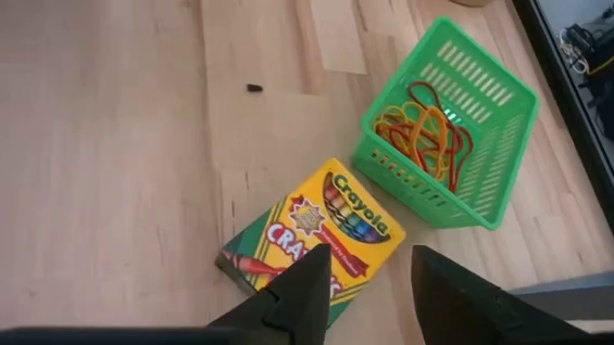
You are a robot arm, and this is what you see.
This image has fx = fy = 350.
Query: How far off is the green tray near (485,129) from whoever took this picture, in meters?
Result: Roughly 0.332 meters.
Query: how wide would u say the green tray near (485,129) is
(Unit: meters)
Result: The green tray near (485,129): about 0.113 meters.
